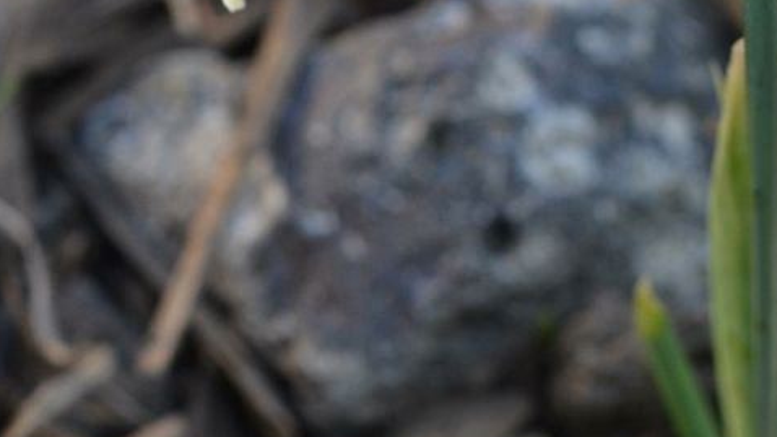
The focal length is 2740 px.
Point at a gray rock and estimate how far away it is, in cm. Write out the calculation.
Pixel: (438, 186)
Endpoints: (153, 234), (707, 130)
Span in pixels = sqrt((707 - 153)**2 + (234 - 130)**2) = 564 px
Physical span ~ 4.4 cm
Depth = focal length * physical span / span in pixels = 2740 * 4.4 / 564 = 21.4 cm
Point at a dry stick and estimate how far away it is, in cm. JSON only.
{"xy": [231, 169], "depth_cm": 22.0}
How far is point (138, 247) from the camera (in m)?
0.22
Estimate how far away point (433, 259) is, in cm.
21.0
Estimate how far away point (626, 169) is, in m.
0.22
